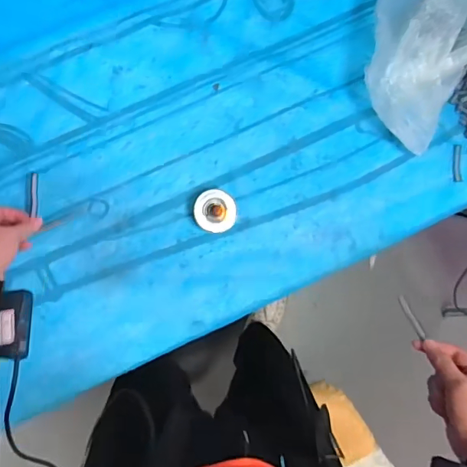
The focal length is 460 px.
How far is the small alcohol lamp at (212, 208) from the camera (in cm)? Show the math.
Edges: (214, 188), (214, 233)
Actual span ≈ 6.4 cm
Span in pixels = 233 − 188 = 45 px
Depth = focal length × actual span ÷ span in pixels = 460 × 6.4 ÷ 45 = 65.4 cm
